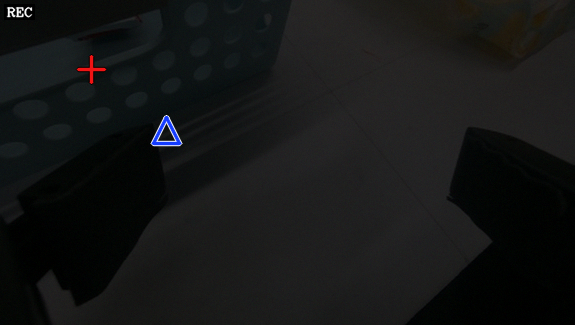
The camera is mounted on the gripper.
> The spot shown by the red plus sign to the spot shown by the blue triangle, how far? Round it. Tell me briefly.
Roughly 5 cm in a straight line.
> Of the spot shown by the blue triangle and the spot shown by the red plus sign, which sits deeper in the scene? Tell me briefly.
The spot shown by the blue triangle is further away.
